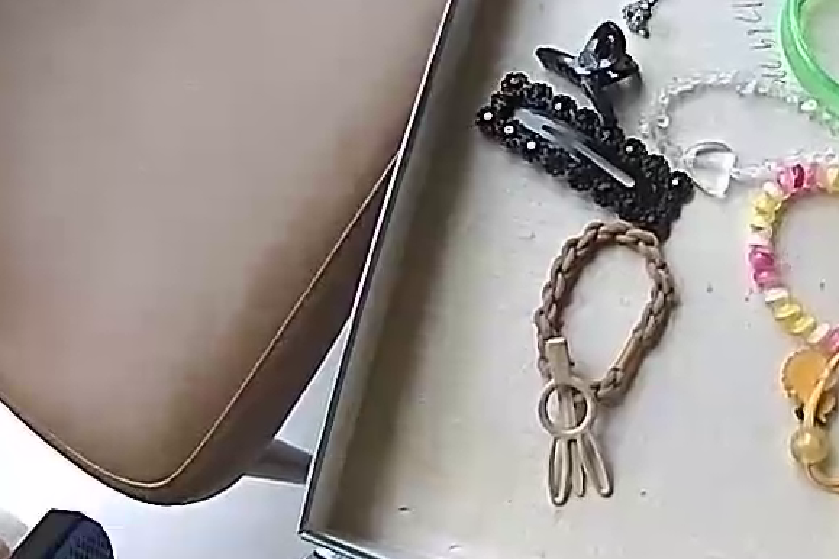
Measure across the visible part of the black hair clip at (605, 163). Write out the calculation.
Physical size ~ 8.1 cm
Edges: (494, 94), (680, 209)
Size in the image = sqrt((680 - 494)**2 + (209 - 94)**2) = 219 px
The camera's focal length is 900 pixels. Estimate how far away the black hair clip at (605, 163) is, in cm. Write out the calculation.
Depth = focal length * physical size / size in the image = 900 * 8.1 / 219 = 33.3 cm
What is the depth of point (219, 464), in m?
0.446
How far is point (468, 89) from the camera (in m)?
0.338
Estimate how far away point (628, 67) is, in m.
0.322
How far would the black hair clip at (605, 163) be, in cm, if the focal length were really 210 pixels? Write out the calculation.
Depth = focal length * physical size / size in the image = 210 * 8.1 / 219 = 7.8 cm
